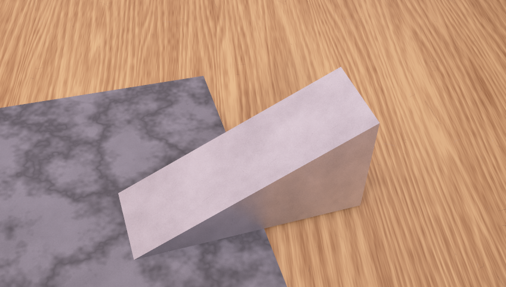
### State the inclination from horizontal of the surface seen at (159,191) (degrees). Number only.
26

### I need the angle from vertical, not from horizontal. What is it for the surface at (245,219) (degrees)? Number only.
0

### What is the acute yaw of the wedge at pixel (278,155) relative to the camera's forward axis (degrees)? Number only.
70

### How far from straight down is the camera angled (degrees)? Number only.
46

